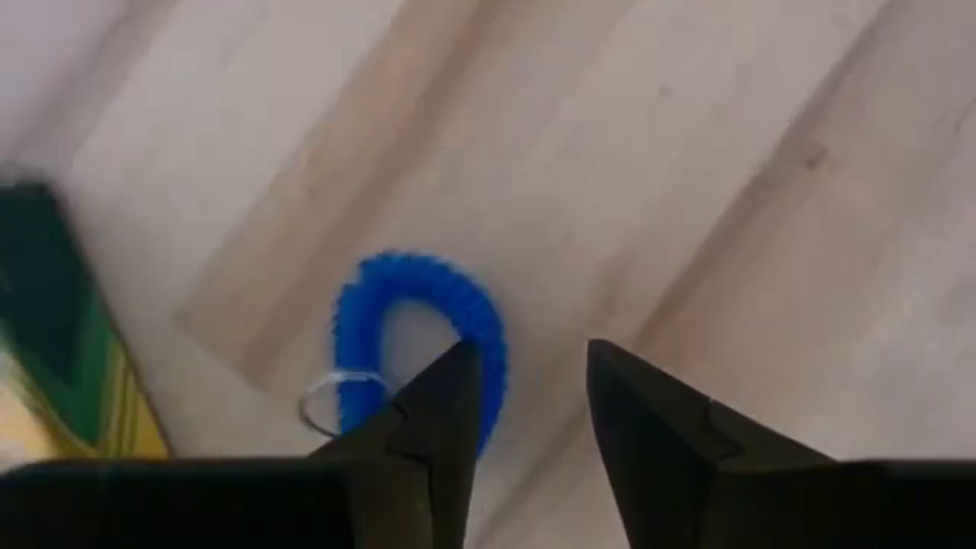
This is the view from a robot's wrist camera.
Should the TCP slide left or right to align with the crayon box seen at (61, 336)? left
